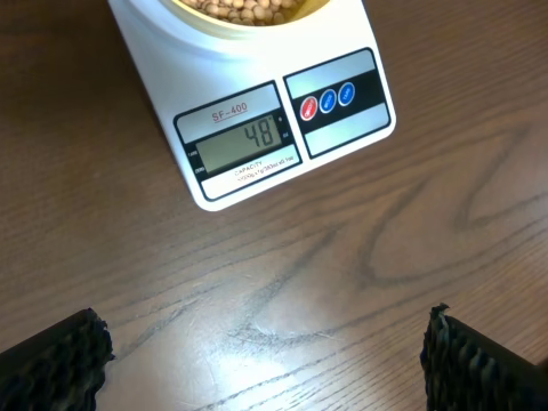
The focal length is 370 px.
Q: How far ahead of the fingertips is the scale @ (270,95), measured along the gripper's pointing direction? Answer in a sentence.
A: Projected onto the approach axis, the distance from the fingertips to the scale @ (270,95) comes to 16.6 centimeters.
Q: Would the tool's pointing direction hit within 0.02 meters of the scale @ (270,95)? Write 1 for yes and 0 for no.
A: 0
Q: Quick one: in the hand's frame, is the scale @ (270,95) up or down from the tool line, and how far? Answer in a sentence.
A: The TCP, moving up or down in the tool frame to center on the scale @ (270,95), needs to go 3.2 centimeters up.
